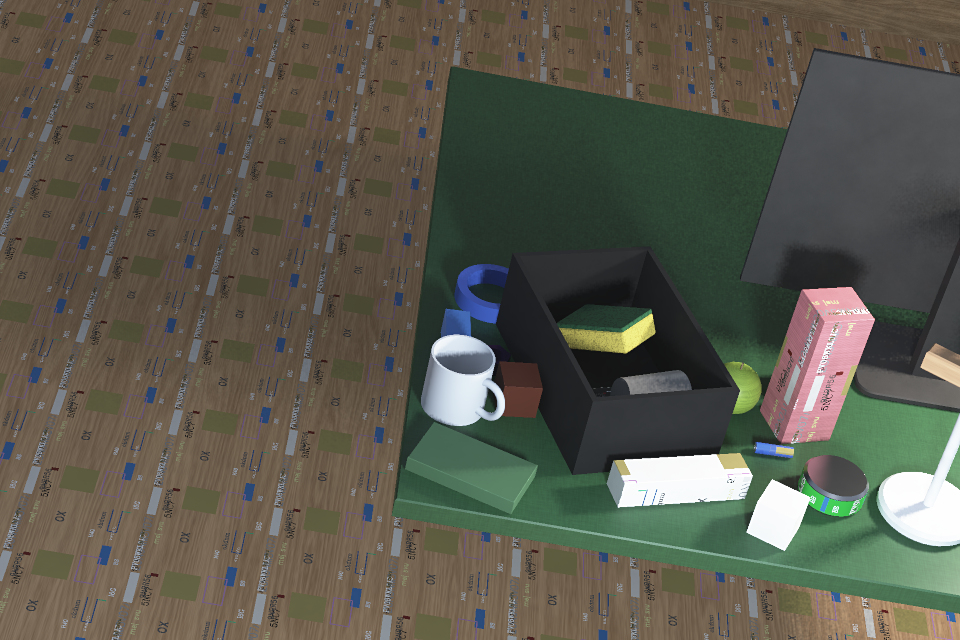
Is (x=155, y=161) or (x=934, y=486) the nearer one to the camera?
(x=934, y=486)

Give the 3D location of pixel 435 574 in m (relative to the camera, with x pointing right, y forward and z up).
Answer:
(-0.075, 3.439, -0.428)

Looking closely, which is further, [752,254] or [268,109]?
[268,109]

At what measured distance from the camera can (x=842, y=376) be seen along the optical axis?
2.61m

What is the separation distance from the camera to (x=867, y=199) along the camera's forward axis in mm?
2678

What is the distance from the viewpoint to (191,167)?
425.4 cm

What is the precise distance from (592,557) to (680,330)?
965mm

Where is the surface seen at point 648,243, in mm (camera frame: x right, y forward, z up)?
(245, 2974, 111)

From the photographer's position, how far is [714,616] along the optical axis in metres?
3.48

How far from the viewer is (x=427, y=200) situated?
431.7 cm

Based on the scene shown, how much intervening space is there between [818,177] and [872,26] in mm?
2766

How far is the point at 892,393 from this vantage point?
277.7cm

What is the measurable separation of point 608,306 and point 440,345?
0.26 metres

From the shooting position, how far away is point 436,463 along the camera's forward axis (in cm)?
247.7

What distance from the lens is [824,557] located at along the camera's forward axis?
2.50 meters

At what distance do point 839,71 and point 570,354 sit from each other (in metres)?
0.49

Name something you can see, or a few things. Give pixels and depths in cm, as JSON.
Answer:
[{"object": "box", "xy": [471, 467], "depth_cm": 248.3}]

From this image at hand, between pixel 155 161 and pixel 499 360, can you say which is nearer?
pixel 499 360
